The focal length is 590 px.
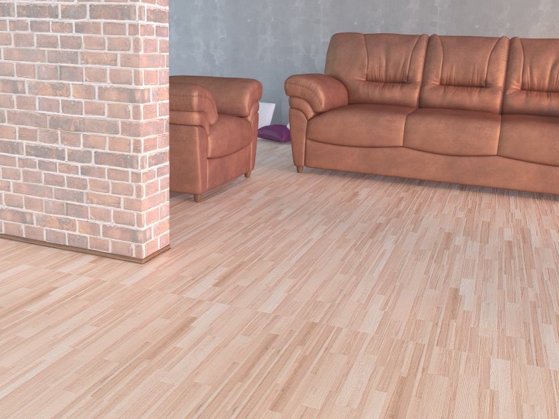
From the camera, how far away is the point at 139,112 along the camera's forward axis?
6.87ft

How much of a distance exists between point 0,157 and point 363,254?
1.52 metres

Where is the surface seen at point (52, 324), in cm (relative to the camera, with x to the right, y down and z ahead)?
(-67, 34, 174)

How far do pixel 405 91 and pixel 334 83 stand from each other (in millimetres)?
514

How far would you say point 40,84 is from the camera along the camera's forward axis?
222cm

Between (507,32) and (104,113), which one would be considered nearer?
(104,113)

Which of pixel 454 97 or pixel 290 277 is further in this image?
pixel 454 97

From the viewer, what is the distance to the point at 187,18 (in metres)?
5.86

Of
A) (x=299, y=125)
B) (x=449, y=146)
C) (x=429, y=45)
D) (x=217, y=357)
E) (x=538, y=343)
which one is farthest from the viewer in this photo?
(x=429, y=45)

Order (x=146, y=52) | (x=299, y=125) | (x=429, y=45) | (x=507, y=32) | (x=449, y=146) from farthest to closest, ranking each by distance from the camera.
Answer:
(x=507, y=32), (x=429, y=45), (x=299, y=125), (x=449, y=146), (x=146, y=52)

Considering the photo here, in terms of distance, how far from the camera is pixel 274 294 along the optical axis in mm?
2020

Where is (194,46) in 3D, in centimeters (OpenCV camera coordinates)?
(-86, -165, 591)

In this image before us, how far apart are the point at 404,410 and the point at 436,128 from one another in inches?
97.8

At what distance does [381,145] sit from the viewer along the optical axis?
12.3 feet

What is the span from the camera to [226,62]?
19.1 ft

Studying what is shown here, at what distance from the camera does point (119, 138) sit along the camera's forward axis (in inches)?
84.6

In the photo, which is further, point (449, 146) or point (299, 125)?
point (299, 125)

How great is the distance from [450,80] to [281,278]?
2622mm

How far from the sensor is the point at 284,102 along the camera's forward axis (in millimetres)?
5542

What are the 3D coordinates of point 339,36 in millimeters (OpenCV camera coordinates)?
(463, -1321, 4486)

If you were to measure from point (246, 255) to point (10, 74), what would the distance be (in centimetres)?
115

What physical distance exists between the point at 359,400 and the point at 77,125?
57.0 inches

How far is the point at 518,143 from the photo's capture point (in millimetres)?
3453
